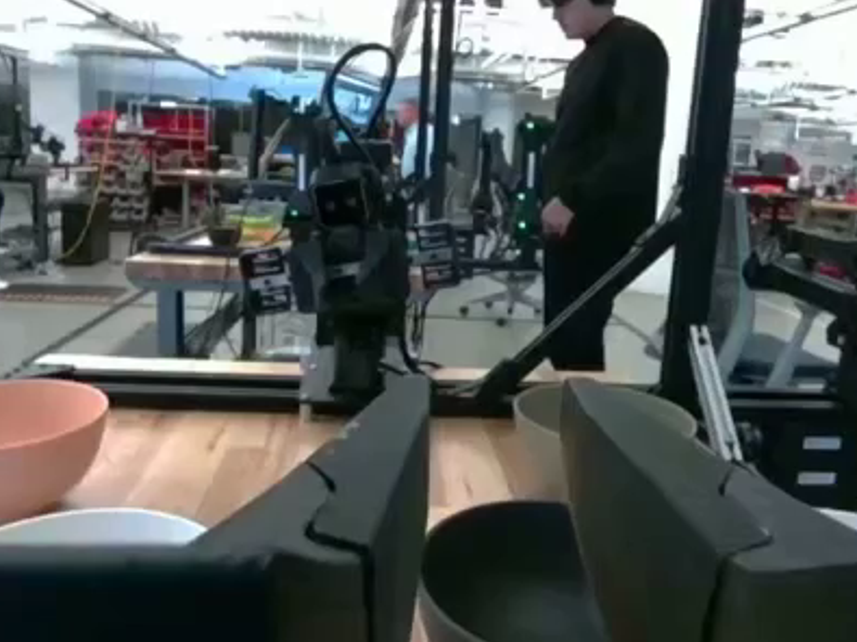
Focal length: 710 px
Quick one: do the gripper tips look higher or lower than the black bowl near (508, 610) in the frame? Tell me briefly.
In the frame, the gripper tips appear higher than the black bowl near (508, 610).

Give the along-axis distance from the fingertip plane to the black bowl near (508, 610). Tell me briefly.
9.1 inches.

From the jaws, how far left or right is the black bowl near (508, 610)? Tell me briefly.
Around 1.1 inches to the right.

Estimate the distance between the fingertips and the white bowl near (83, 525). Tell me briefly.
I estimate 14.2 inches.

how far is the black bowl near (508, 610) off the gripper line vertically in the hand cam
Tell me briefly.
Target offset 10.5 inches down.

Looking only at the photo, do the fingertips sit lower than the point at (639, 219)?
Yes.

